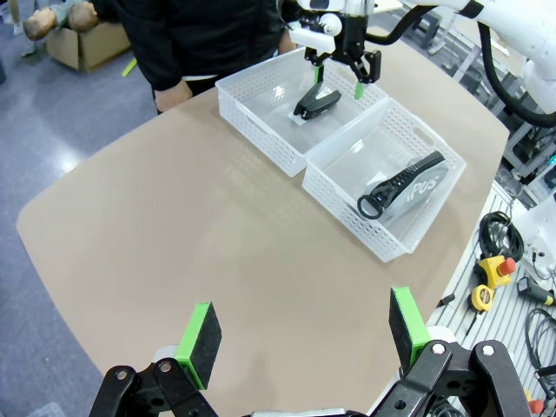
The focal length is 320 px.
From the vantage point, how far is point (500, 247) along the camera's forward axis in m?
0.73

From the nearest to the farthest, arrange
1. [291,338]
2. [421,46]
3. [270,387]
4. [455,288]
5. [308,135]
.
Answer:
1. [270,387]
2. [291,338]
3. [308,135]
4. [455,288]
5. [421,46]

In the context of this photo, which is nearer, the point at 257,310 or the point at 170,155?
the point at 257,310

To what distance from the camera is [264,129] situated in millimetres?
494

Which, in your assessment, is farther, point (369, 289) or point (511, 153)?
point (511, 153)

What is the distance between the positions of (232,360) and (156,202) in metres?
0.26

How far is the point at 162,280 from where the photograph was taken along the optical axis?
0.41 metres

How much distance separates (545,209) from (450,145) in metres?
0.37

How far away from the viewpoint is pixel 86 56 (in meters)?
1.68

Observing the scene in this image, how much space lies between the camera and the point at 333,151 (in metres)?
0.55

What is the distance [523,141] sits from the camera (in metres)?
2.07

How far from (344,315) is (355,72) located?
41.5 cm

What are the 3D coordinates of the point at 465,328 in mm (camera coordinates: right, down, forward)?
(435, 269, 614)

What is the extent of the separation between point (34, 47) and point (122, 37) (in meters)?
1.04

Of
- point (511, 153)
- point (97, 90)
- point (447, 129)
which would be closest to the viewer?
point (447, 129)

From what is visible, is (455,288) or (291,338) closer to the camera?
(291,338)

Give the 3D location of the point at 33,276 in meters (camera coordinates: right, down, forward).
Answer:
(-1.152, 0.295, 1.135)

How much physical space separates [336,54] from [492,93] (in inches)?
108.62

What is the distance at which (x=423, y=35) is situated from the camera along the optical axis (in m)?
2.89

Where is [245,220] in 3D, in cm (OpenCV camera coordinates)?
(-5.2, 1.0, 48.6)

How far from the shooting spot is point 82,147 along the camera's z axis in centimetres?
153.2

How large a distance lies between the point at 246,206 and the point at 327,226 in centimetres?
13.5

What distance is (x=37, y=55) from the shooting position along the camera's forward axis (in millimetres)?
1868
